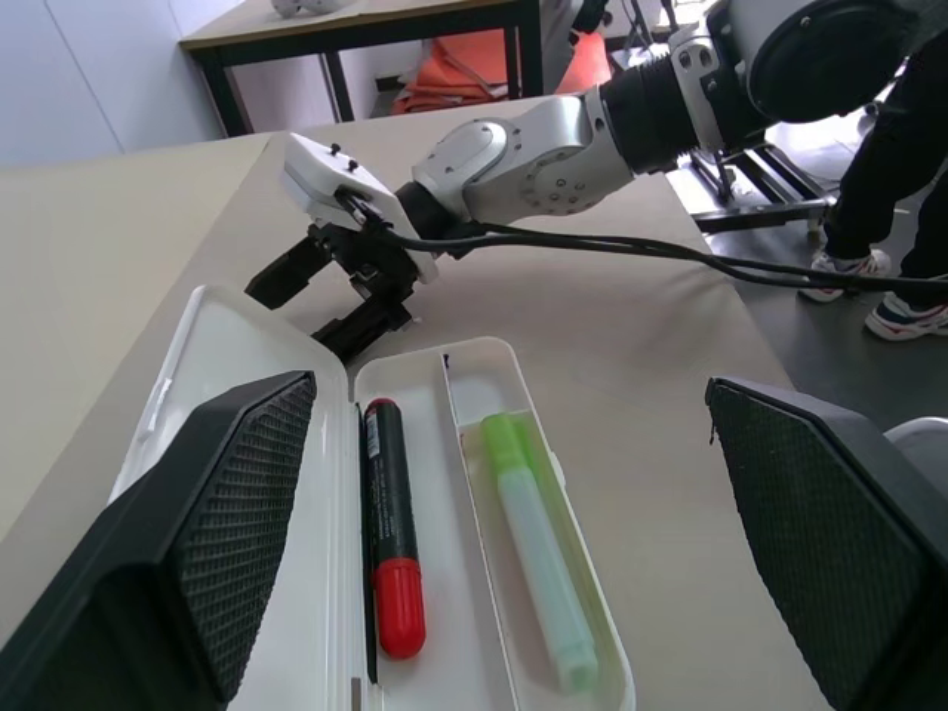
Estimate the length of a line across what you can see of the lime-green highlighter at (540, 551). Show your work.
Physical size ~ 1.6 cm
Opposite edges: (520, 558), (558, 546)
Apparent size = sqrt((558 - 520)**2 + (558 - 546)**2) = 40 px
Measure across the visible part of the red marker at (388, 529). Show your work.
Physical size ~ 1.7 cm
Opposite edges: (373, 531), (413, 527)
Apparent size = sqrt((413 - 373)**2 + (531 - 527)**2) = 40 px
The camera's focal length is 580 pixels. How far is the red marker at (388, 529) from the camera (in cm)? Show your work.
Distance = focal length * physical size / apparent size = 580 * 1.7 / 40 = 24.6 cm
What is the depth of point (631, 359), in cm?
31.4
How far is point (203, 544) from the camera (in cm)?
6.2
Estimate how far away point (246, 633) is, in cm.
7.2
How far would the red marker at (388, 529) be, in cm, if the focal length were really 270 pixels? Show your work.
Distance = focal length * physical size / apparent size = 270 * 1.7 / 40 = 11.5 cm
